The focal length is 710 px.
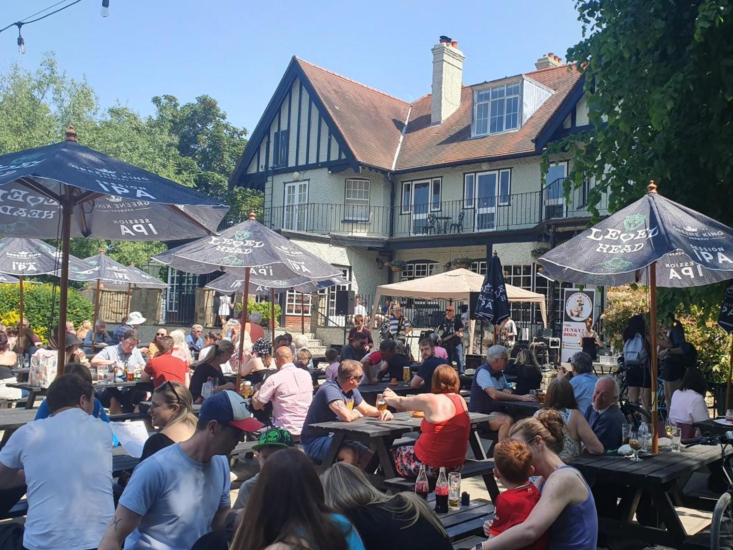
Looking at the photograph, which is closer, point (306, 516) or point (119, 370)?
point (306, 516)

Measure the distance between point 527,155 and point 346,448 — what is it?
19.5 metres

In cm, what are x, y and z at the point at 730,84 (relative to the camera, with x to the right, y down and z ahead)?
(408, -214, 780)

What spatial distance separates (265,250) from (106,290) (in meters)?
20.5

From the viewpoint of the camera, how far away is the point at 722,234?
5.63 meters

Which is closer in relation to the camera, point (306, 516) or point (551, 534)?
point (306, 516)

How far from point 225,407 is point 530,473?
5.32 ft

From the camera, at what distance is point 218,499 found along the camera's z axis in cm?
372

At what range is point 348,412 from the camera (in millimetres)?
6706

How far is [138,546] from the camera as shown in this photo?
3.45 meters

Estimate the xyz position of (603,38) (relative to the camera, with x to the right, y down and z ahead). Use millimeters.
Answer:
(2934, -2920, 8658)

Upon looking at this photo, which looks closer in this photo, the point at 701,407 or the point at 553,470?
the point at 553,470

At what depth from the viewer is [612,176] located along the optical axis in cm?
923

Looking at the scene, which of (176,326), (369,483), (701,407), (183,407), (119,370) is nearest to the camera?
(369,483)

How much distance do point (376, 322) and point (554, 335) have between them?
18.3 ft

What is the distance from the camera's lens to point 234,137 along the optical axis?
168 feet

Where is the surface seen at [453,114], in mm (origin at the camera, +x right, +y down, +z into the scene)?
(3610, -6608, 29191)

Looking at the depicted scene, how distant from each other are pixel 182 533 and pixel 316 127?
83.9 ft

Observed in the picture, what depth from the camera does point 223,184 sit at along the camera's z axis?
4756 centimetres

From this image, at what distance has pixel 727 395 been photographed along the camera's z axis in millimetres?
8769

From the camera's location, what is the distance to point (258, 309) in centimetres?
2276

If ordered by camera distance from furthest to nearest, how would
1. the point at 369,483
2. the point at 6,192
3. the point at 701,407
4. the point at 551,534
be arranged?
the point at 701,407, the point at 6,192, the point at 551,534, the point at 369,483

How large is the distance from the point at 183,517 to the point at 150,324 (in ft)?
74.6
